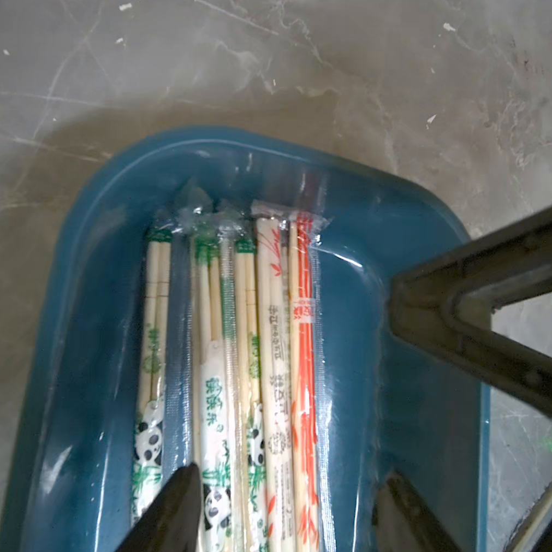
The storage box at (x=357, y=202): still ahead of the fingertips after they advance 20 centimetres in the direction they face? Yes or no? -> No.
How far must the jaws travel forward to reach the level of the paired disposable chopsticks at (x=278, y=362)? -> Around 7.0 centimetres.
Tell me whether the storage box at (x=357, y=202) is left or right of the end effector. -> Right.
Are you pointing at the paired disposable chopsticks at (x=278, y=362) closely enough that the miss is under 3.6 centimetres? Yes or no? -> Yes.
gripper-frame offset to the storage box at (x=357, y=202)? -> 3.4 centimetres to the right, 4.4 centimetres up, 10.0 centimetres forward.
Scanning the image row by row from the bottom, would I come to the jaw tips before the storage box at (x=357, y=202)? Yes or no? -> Yes.
